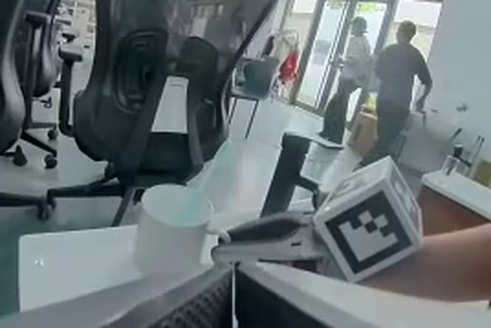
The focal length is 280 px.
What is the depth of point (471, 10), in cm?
272.5
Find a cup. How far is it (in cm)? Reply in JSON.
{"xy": [173, 226], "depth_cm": 27.5}
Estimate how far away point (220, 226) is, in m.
0.425
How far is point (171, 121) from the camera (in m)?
0.743
